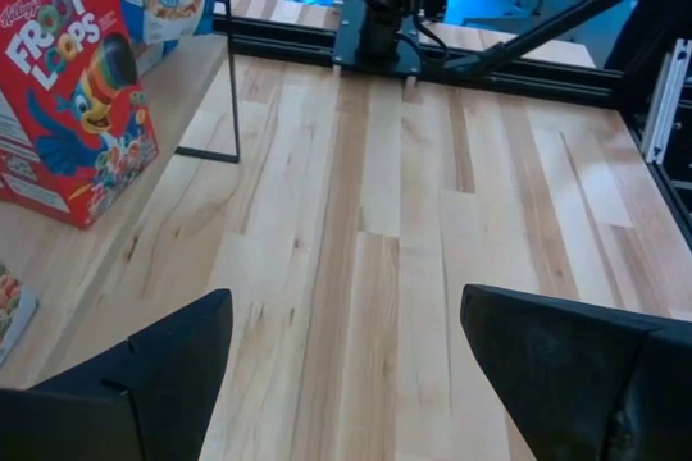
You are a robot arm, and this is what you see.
hmm, the red box at 28,59... left of my hand or right?
Left
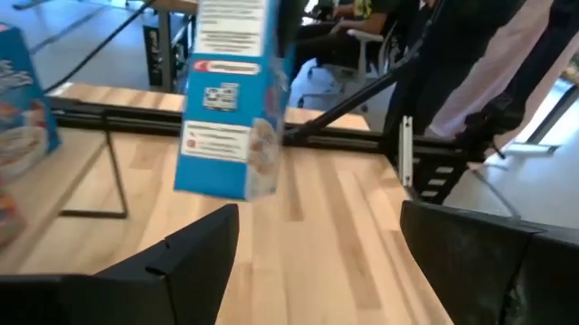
hmm, the box at 233,109... left of my hand or right?
Left
